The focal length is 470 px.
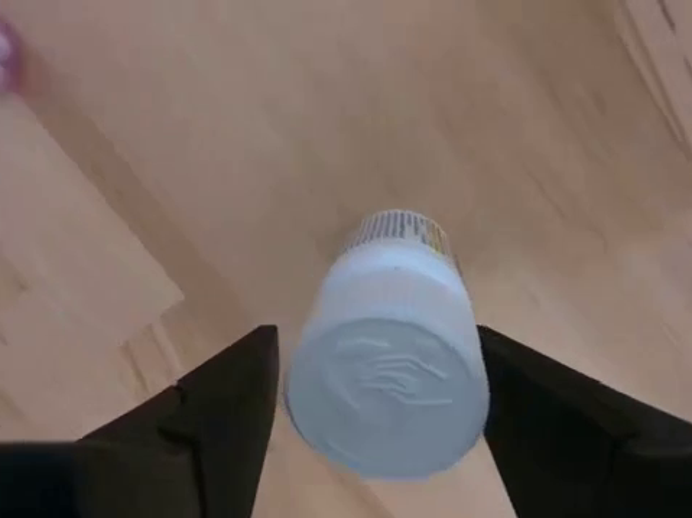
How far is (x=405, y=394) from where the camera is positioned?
79 mm

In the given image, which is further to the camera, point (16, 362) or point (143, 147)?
point (16, 362)

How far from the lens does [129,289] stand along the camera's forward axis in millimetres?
152

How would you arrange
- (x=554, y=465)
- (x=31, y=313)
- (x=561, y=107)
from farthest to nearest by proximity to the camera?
(x=31, y=313) → (x=561, y=107) → (x=554, y=465)

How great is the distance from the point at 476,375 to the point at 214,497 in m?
0.04

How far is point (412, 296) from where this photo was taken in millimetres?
82

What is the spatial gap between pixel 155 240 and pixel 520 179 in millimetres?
109

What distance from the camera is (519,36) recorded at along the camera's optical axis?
0.12 metres

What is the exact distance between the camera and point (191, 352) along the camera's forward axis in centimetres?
15.7

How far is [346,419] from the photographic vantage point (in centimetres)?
8.2

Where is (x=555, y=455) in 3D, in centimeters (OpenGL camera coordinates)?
(3.2, -3.0, -7.2)

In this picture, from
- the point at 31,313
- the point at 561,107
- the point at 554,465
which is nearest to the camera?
the point at 554,465

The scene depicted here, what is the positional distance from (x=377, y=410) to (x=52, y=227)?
0.419 ft

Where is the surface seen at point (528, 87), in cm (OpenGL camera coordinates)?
(4.6, 4.3, -11.9)

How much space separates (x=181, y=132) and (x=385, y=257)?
3.02 inches

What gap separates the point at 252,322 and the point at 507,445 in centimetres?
8.9

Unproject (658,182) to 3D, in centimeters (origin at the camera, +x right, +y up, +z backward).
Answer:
(8.0, 2.0, -12.2)

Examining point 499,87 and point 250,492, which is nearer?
point 250,492

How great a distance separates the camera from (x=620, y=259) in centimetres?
12.9

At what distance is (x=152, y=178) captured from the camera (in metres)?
0.14

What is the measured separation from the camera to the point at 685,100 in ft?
0.38

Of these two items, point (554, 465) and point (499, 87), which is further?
point (499, 87)

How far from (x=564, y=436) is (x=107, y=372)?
15.3cm
